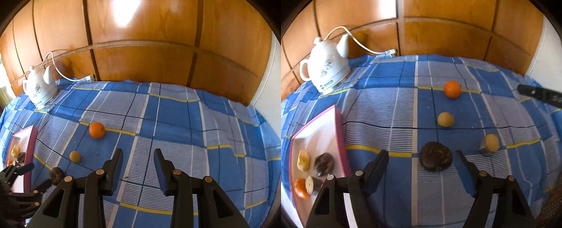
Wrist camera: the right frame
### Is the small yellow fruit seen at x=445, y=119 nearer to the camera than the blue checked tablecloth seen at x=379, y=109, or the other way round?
small yellow fruit

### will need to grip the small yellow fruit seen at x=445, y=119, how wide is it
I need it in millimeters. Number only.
29

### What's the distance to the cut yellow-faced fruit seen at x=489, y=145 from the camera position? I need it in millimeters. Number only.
142

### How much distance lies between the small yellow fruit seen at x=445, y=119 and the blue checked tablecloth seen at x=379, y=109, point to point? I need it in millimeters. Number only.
128

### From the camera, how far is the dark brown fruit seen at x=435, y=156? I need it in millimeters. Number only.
133

